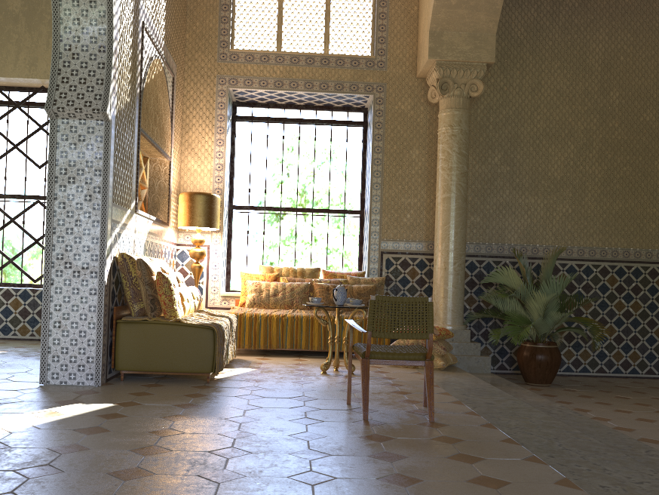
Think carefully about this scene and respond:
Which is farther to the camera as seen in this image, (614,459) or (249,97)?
(249,97)

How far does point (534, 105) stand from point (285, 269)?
587cm

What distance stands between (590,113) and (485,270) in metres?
3.74

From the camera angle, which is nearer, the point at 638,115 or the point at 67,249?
the point at 67,249

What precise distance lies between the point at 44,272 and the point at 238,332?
428 centimetres

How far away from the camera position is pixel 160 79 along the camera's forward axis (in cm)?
1072

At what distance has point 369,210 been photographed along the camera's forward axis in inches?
512

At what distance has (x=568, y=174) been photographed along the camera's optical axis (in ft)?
43.5

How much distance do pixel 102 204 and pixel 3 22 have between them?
23.7 feet

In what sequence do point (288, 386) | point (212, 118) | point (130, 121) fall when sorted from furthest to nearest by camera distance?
point (212, 118) → point (130, 121) → point (288, 386)

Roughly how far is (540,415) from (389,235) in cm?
642

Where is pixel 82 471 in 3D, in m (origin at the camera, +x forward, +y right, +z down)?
(4.35, -1.64, 1.49)

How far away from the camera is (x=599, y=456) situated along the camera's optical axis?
5334 mm

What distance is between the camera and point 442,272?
12138mm

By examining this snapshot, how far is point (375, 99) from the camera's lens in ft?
43.0

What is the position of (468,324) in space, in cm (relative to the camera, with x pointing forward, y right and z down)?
(1300, 271, 151)

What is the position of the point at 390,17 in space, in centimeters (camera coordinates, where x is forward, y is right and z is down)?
(1320, 119, -446)

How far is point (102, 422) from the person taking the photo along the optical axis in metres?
5.82

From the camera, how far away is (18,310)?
1252 centimetres

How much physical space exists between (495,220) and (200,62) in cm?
648

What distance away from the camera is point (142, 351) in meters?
8.08

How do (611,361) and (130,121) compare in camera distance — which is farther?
(611,361)

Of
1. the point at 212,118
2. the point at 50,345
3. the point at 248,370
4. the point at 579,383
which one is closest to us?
the point at 50,345
